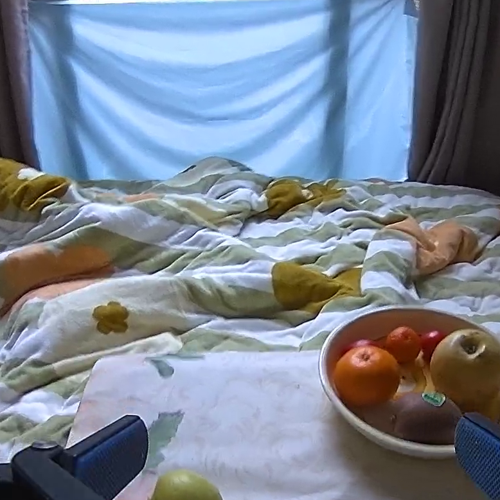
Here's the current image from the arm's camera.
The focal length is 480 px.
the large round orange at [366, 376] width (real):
58 millimeters
